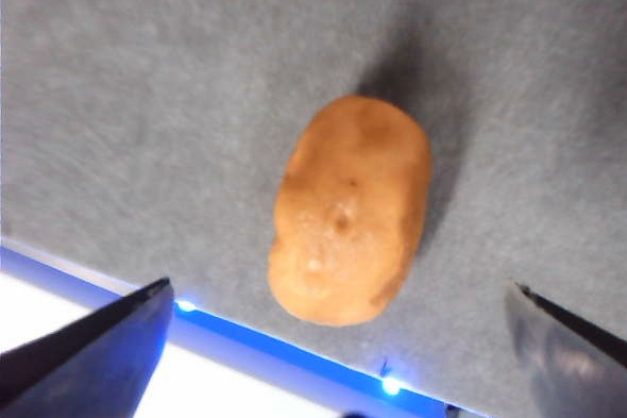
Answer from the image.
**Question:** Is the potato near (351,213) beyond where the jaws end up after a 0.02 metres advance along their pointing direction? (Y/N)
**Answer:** Y.

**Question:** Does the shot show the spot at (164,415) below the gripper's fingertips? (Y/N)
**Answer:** Y.

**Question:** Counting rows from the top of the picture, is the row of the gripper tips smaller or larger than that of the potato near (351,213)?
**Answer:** Larger.

